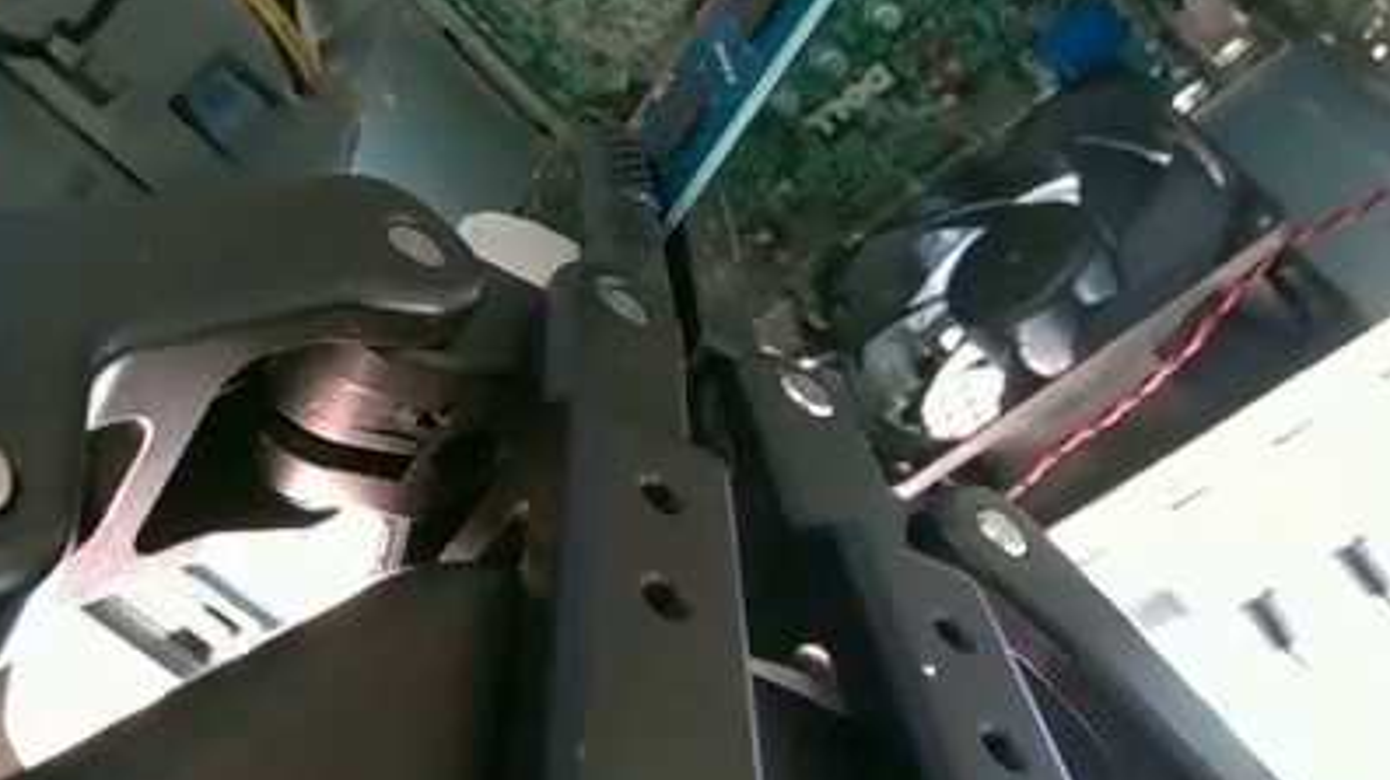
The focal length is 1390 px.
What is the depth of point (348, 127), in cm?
30.3
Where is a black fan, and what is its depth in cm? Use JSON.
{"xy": [1069, 232], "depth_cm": 30.0}
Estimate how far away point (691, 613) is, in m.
0.086
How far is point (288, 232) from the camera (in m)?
0.109
